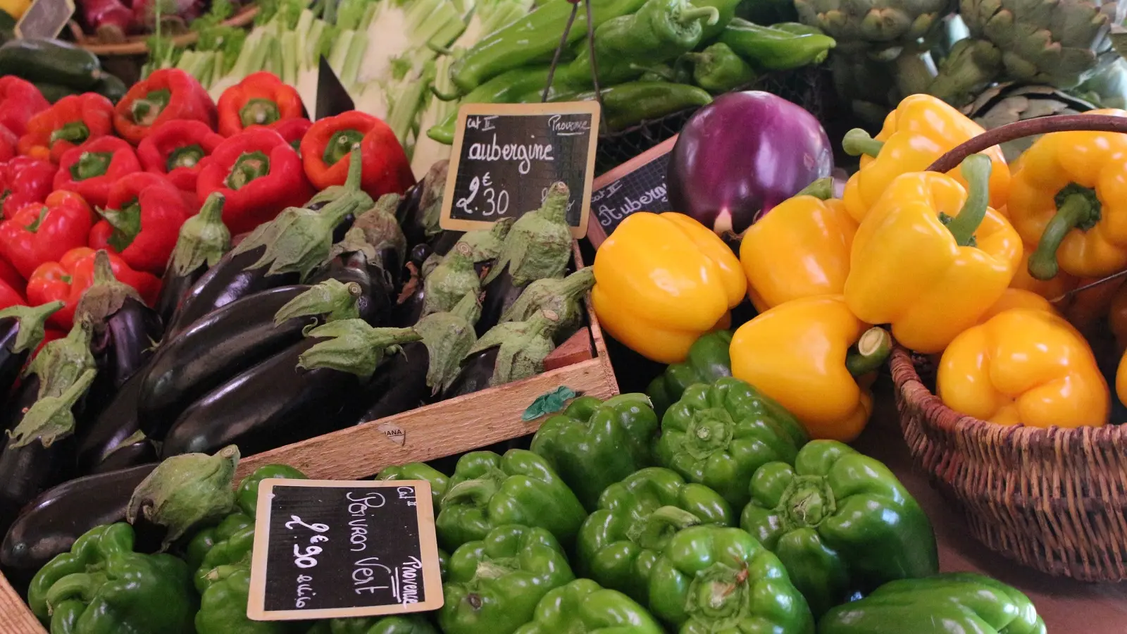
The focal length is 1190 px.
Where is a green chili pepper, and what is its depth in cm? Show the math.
Position in the image: (775, 45)
Opposite edges: (720, 37), (828, 53)
Apparent size = √((828 − 720)² + (53 − 37)²) = 109 px
True size ≈ 8.8 cm
Depth = focal length × true size / apparent size = 1190 × 8.8 / 109 = 96.1 cm
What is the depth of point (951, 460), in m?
0.606
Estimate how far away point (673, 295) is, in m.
0.739
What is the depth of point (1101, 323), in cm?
66.0
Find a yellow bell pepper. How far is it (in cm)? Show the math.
Position in the image: (932, 256)
Opposite edges: (892, 326), (989, 159)
Apparent size = √((989 − 892)² + (326 − 159)²) = 193 px
True size ≈ 10.2 cm
Depth = focal length × true size / apparent size = 1190 × 10.2 / 193 = 62.9 cm
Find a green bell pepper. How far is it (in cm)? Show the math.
Position in the image: (938, 608)
Opposite edges: (823, 617), (1082, 626)
Apparent size = √((1082 − 823)² + (626 − 617)²) = 259 px
True size ≈ 11.8 cm
Depth = focal length × true size / apparent size = 1190 × 11.8 / 259 = 54.2 cm
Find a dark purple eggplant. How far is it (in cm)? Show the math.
Position in the image: (281, 396)
Opposite edges: (161, 452), (416, 333)
Apparent size = √((416 − 161)² + (452 − 333)²) = 281 px
True size ≈ 17.0 cm
Depth = focal length × true size / apparent size = 1190 × 17.0 / 281 = 72.0 cm
